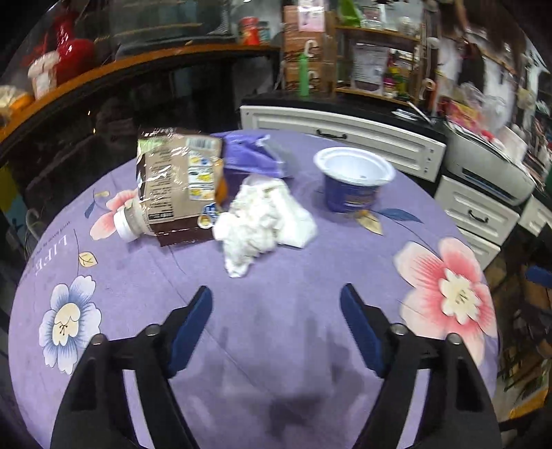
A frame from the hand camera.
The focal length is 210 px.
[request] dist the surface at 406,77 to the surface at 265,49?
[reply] 65.5 cm
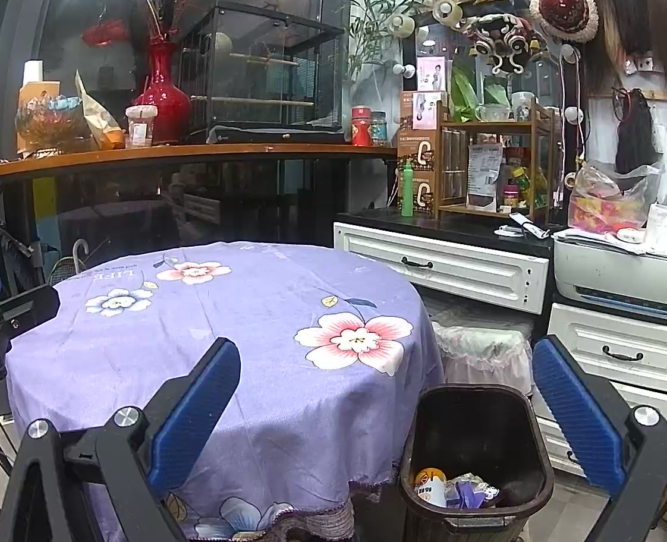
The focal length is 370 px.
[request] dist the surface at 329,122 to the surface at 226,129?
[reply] 52.8 cm
